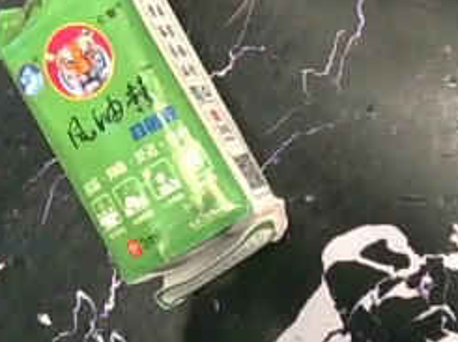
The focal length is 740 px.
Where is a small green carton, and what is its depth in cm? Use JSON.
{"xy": [107, 71], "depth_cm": 14.7}
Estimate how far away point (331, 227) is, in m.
0.17
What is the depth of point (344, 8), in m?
0.16
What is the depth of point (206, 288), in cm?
17.4
